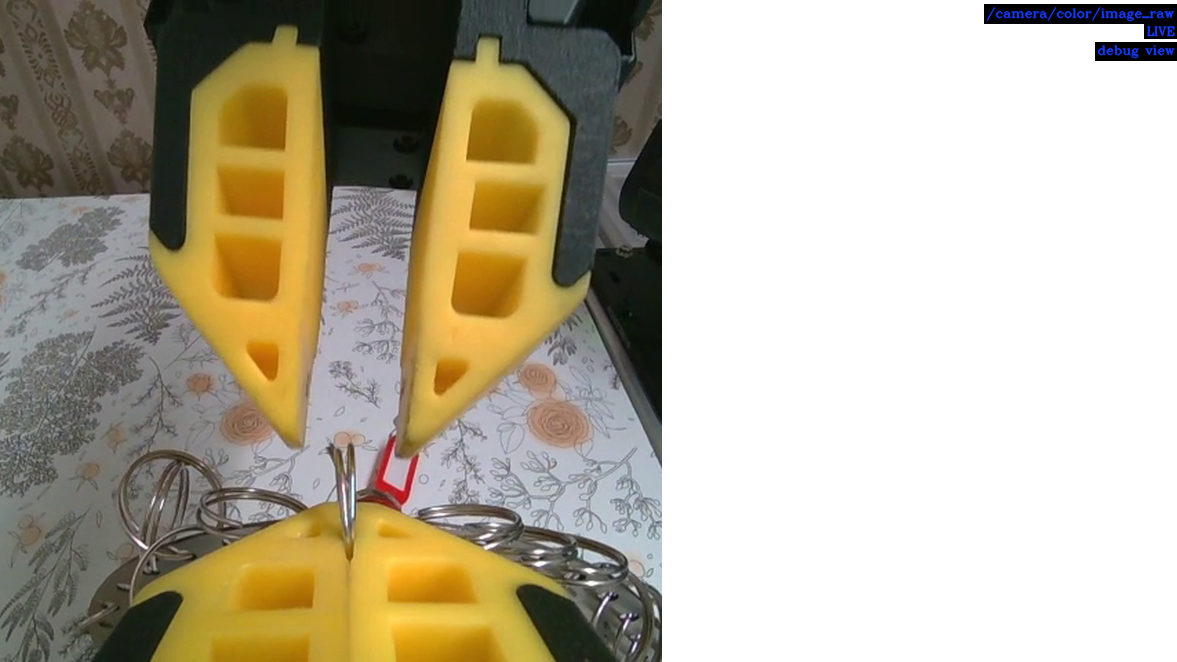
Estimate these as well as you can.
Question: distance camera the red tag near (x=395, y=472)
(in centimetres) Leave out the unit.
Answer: 32.1

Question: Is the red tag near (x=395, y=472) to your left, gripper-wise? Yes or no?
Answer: No

